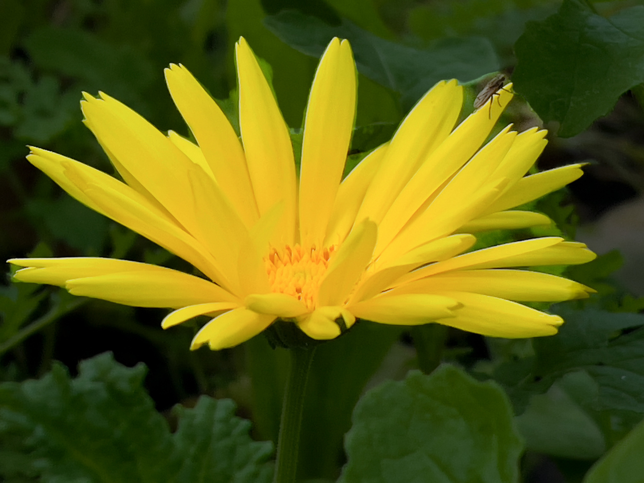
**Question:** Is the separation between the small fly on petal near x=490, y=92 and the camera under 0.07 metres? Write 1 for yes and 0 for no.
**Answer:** 0

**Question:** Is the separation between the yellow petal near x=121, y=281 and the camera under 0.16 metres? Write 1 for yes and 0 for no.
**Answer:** 1

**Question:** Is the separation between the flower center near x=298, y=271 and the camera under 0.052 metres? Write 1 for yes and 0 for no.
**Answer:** 0

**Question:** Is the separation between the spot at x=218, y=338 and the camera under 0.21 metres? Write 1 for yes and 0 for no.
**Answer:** 1

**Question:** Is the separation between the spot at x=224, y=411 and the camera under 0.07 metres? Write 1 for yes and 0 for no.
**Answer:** 0

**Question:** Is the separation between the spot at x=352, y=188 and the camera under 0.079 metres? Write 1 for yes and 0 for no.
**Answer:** 0

